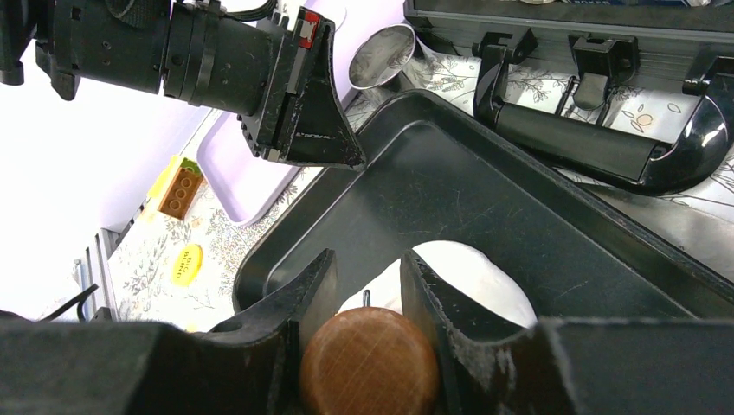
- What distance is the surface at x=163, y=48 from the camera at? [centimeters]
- Around 20cm
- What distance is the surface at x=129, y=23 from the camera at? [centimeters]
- Around 19cm
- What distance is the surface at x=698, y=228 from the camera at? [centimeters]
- Around 18cm
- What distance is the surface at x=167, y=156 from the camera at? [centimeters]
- Around 67cm
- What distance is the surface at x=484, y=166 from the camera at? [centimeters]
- Around 26cm
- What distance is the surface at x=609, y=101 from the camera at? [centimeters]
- Around 21cm
